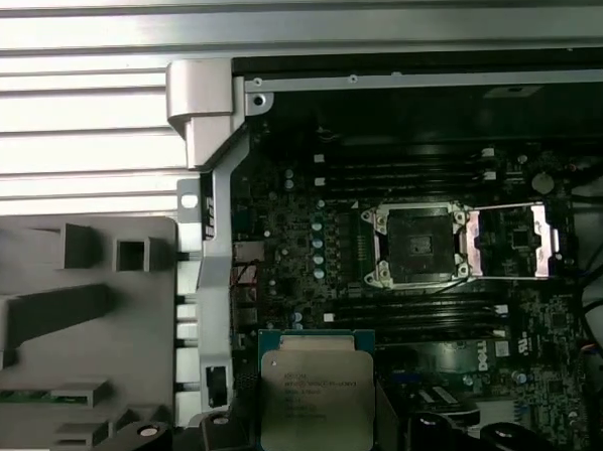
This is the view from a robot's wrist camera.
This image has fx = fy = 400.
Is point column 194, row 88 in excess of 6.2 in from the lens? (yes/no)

Yes.

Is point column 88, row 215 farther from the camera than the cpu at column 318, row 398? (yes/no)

Yes.

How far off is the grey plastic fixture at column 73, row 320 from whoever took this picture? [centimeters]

30.4 cm.

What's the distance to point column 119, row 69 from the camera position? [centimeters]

37.9 cm.

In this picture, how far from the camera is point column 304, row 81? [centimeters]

20.9 cm.

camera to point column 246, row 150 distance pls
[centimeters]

22.1 cm.

